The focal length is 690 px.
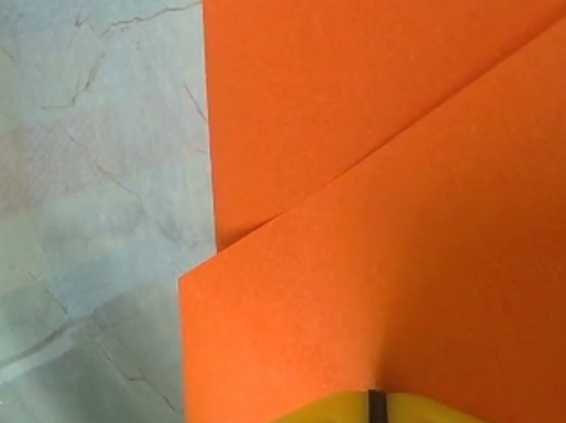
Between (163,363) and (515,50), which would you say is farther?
(163,363)

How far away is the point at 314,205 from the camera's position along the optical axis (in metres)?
0.089

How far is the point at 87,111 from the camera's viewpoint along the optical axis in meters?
0.139

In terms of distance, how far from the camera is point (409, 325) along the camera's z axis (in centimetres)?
8.3

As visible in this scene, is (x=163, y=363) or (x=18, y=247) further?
(x=18, y=247)

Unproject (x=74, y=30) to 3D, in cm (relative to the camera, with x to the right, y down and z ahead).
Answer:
(-3.8, -3.4, 13.2)

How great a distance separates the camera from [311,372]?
0.103 meters

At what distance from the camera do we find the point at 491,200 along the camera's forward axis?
0.067 meters

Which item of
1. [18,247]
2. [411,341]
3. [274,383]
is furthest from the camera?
[18,247]

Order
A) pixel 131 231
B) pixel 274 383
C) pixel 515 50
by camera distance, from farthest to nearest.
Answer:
1. pixel 131 231
2. pixel 274 383
3. pixel 515 50

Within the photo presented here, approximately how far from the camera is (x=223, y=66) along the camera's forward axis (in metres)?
0.095

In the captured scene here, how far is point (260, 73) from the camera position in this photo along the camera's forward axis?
89mm

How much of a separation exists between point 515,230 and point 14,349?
0.221 m

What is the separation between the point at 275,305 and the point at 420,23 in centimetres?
5.1

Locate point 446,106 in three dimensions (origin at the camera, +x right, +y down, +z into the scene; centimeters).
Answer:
(1.6, -1.0, 6.8)

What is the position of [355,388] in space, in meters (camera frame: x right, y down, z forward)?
(0.010, 0.024, 0.096)

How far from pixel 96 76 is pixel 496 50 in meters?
0.088

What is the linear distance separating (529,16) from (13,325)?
22.1 centimetres

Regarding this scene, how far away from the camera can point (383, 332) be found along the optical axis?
0.285 feet

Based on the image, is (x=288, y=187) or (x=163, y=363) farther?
(x=163, y=363)

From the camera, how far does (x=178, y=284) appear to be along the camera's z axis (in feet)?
0.413
